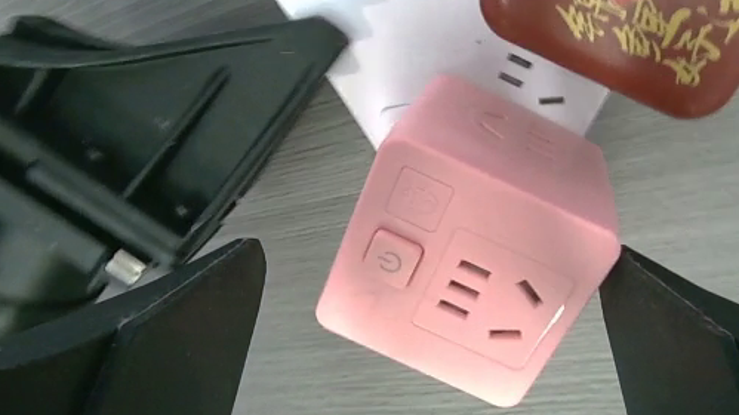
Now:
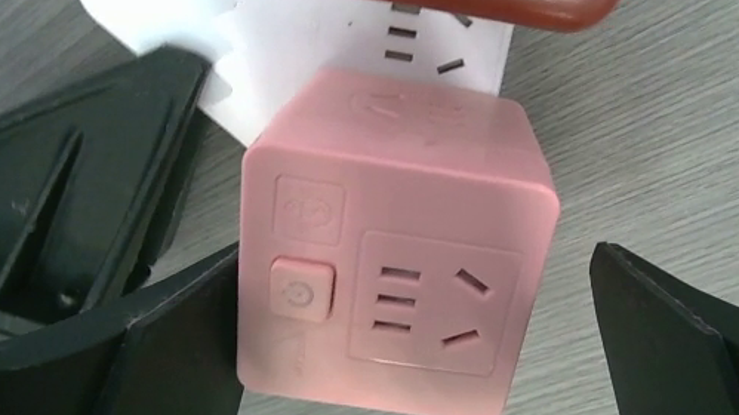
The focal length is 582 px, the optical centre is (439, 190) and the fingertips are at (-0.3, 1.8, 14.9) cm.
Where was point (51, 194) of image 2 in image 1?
[192, 119]
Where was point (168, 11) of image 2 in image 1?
out of view
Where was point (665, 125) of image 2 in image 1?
[722, 191]
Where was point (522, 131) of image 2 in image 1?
[599, 176]
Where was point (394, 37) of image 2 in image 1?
[512, 63]
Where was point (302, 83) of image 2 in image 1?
[428, 83]
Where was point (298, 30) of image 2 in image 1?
[432, 35]
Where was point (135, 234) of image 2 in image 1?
[249, 172]
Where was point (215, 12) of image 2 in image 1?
[367, 1]
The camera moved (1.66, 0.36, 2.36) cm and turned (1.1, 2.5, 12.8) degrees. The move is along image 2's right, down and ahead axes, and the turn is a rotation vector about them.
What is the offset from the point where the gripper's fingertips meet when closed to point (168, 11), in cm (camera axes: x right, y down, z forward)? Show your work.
Same point in image 1: out of view, so can't triangulate
Depth by eye ≈ 15.0 cm
Right of the camera = (x - centre x) * depth / focal length = (168 - 439) * 15.0 / 582 = -7.0 cm
Down from the camera = (y - centre y) * depth / focal length = (11 - 190) * 15.0 / 582 = -4.6 cm
Offset = (right, down, depth) - fingertips = (-7.0, -4.6, 15.0) - (-0.3, 1.8, 14.9) = (-6.7, -6.4, 0.1) cm
Would closing now pinch that exact spot? no
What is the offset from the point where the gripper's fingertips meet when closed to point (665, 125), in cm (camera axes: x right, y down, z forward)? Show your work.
Same point in image 1: (722, 191)
Lens distortion: small
Corrected for the turn = (722, 191) rotated by (-1.1, -2.5, -12.8) degrees = (686, 143)
Parallax in x = 686 - 665 = 21 px
Pixels from centre = 686 - 439 = 247 px
Depth = (focal length * move right - pixels from centre * move ahead) / parallax = (582 * 1.66 - 247 * 2.36) / 21 = (966.12 - 582.92) / 21 = 383.2 / 21 = 18.2 cm
Right of the camera = (x - centre x) * depth / focal length = (665 - 439) * 18.2 / 582 = 7.1 cm
Down from the camera = (y - centre y) * depth / focal length = (125 - 190) * 18.2 / 582 = -2.0 cm
Offset = (right, down, depth) - fingertips = (7.1, -2.0, 18.2) - (-0.3, 1.8, 14.9) = (7.4, -3.8, 3.3) cm
Would closing now pinch that exact spot? no
